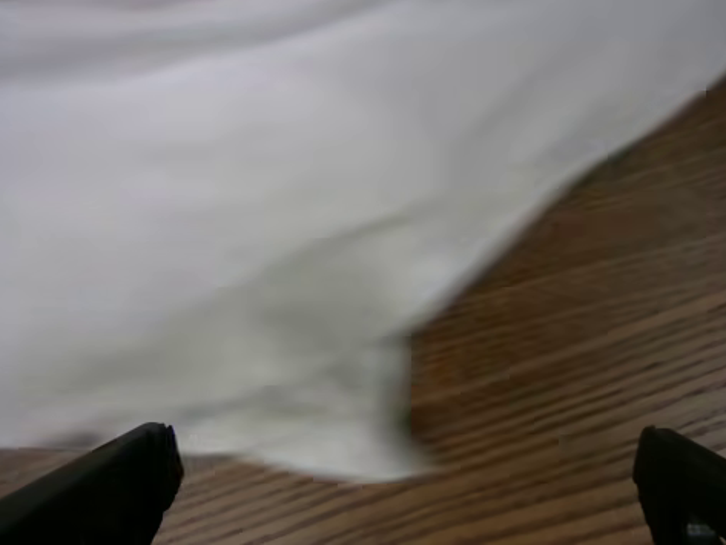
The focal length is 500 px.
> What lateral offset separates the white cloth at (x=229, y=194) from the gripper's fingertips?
6.6 cm to the left
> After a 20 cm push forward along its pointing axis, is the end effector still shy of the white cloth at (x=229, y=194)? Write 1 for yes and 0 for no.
0
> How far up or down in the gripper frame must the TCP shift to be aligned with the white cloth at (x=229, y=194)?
2.0 cm up
